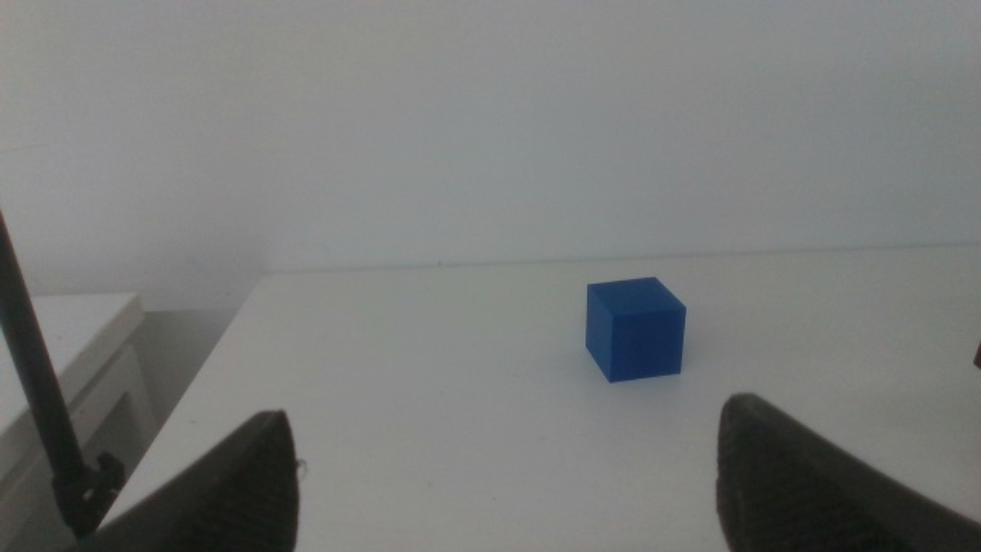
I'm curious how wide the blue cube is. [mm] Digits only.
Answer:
68
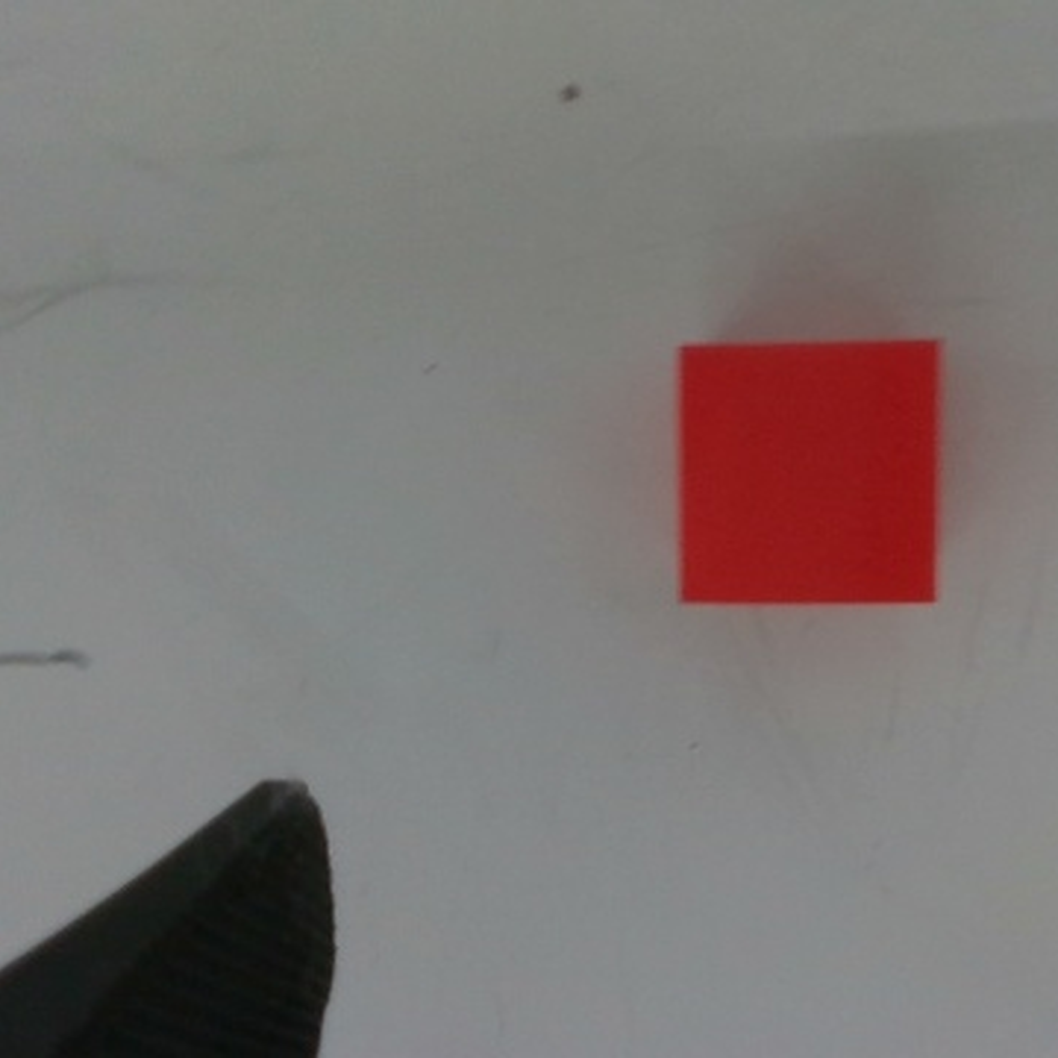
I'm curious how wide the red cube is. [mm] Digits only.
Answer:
49
